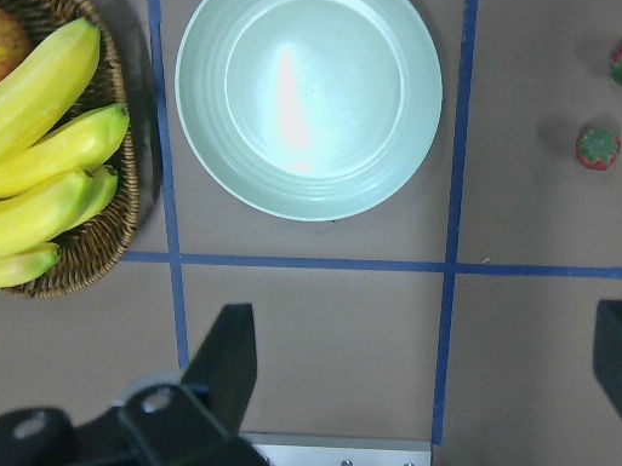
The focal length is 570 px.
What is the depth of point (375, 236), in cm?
47.9
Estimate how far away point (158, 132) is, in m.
0.456
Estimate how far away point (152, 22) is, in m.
0.429
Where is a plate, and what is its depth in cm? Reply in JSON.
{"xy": [307, 81], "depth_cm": 43.2}
